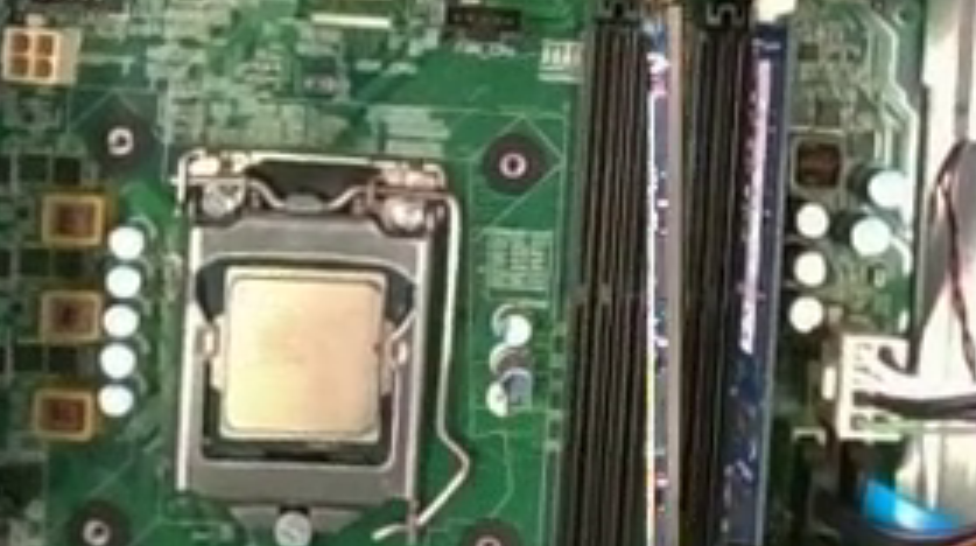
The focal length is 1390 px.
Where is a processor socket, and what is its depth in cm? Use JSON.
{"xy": [320, 316], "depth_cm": 26.1}
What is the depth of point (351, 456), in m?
0.263
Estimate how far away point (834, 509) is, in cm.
24.9
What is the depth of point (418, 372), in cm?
26.3
